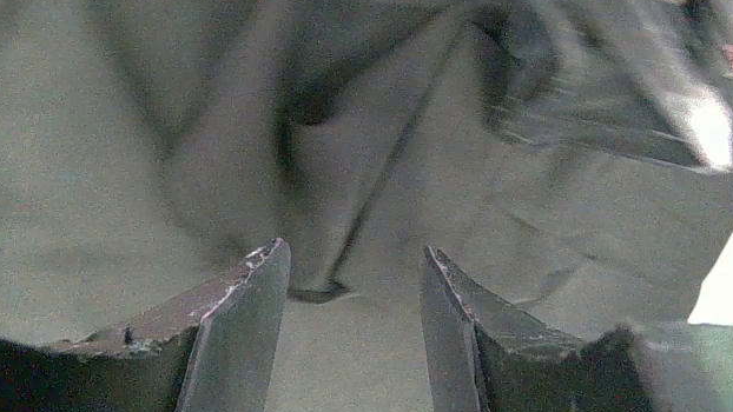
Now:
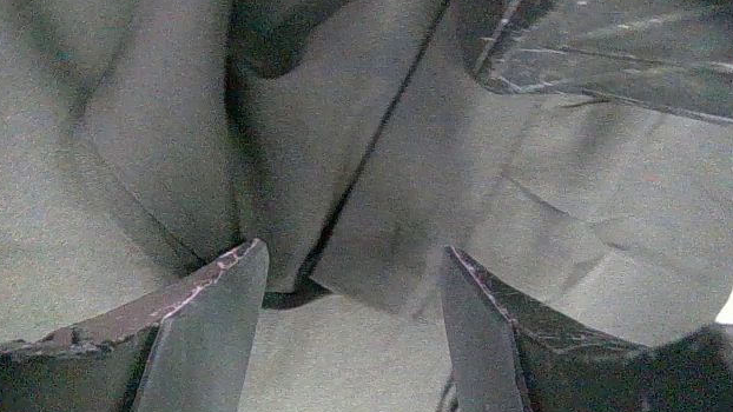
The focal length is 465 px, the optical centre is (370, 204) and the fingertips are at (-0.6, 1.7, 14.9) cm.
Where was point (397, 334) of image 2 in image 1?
[407, 328]
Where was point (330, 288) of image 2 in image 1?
[351, 288]
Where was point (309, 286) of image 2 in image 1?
[334, 285]
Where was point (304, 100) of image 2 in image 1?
[333, 141]
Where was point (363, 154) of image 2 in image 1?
[376, 182]
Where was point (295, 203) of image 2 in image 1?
[326, 220]
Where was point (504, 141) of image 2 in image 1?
[488, 170]
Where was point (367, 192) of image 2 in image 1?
[380, 211]
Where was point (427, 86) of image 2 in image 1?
[426, 129]
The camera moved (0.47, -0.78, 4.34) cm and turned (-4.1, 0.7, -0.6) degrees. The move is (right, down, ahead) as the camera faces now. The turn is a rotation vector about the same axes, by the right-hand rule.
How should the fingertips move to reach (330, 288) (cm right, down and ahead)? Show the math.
In image 1: (351, 288)
Lens distortion: small
With the camera's turn undone = (351, 288) rotated by (4.1, -0.7, 0.6) degrees = (345, 254)
Parallax in y = 254 − 288 = -34 px
Pixels from centre = 254 − 204 = 50 px
Depth = (focal length × move down − pixels from centre × move ahead) ÷ parallax = (465 × (-0.78) − 50 × 4.34) ÷ (-34) = (-362.7 − 217) ÷ (-34) = -579.7 ÷ (-34) = 17.1 cm
Right of the camera = (x − centre x) × depth ÷ focal length = (330 − 370) × 17.1 ÷ 465 = -1.5 cm
Down from the camera = (y − centre y) × depth ÷ focal length = (288 − 204) × 17.1 ÷ 465 = 3.1 cm
Offset = (right, down, depth) − fingertips = (-1.5, 3.1, 17.1) − (-0.6, 1.7, 14.9) = (-0.9, 1.4, 2.2) cm
Between the fingers? no
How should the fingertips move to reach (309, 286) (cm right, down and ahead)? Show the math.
In image 1: (334, 285)
Lens distortion: small
With the camera's turn undone = (334, 285) rotated by (4.1, -0.7, 0.6) degrees = (328, 251)
Parallax in y = 251 − 286 = -35 px
Pixels from centre = 251 − 204 = 47 px
Depth = (focal length × move down − pixels from centre × move ahead) ÷ parallax = (465 × (-0.78) − 47 × 4.34) ÷ (-35) = (-362.7 − 203.98) ÷ (-35) = -566.68 ÷ (-35) = 16.2 cm
Right of the camera = (x − centre x) × depth ÷ focal length = (309 − 370) × 16.2 ÷ 465 = -2.1 cm
Down from the camera = (y − centre y) × depth ÷ focal length = (286 − 204) × 16.2 ÷ 465 = 2.9 cm
Offset = (right, down, depth) − fingertips = (-2.1, 2.9, 16.2) − (-0.6, 1.7, 14.9) = (-1.5, 1.2, 1.3) cm
Between the fingers? maybe
